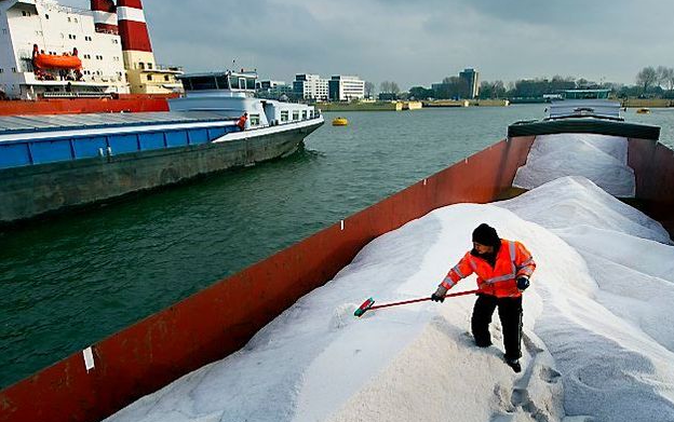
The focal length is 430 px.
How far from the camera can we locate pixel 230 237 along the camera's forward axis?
1208cm

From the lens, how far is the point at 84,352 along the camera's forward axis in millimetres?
4037

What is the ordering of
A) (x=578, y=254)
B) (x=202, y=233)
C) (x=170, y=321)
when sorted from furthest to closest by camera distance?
(x=202, y=233)
(x=578, y=254)
(x=170, y=321)

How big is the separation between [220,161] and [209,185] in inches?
81.4

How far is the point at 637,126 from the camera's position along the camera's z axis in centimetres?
1623

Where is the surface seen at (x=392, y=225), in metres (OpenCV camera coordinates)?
(1.24, 0.35, 9.90)

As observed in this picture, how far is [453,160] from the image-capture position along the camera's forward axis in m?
25.6

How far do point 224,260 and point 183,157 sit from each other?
9441 millimetres

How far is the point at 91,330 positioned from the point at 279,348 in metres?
4.00

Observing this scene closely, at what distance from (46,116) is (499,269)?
67.2ft

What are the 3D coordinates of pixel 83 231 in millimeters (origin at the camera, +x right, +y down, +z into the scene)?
(-7724, 642, 12431)

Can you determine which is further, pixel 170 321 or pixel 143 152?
pixel 143 152

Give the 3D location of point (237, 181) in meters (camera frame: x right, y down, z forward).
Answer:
(-4.70, -1.31, 19.63)

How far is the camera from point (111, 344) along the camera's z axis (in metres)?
4.28

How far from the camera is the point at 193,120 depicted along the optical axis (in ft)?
67.7

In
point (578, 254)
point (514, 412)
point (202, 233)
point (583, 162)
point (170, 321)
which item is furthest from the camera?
point (583, 162)

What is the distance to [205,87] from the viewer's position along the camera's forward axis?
24373 mm

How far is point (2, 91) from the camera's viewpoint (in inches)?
935

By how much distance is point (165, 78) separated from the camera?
33.3 m

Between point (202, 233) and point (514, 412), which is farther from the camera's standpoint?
point (202, 233)

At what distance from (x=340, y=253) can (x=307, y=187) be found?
11149mm

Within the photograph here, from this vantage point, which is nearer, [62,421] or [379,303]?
[62,421]

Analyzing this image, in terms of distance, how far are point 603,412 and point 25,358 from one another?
7.63m
